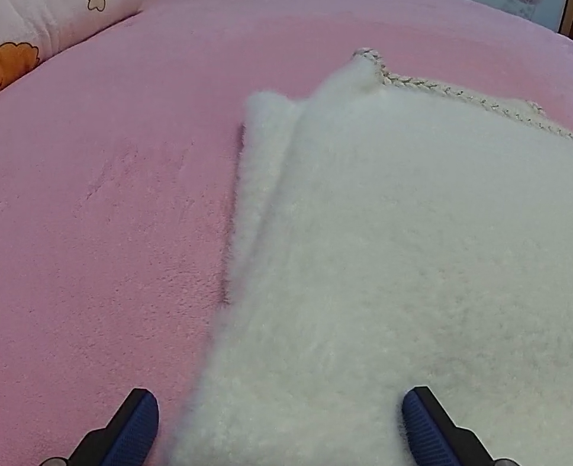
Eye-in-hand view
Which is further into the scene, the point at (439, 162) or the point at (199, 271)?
The point at (439, 162).
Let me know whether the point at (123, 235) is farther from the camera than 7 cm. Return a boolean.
True
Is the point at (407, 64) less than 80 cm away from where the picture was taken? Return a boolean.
True
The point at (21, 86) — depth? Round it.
38 cm.
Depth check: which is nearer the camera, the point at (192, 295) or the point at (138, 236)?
The point at (192, 295).
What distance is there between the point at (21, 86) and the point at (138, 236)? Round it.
42 cm.
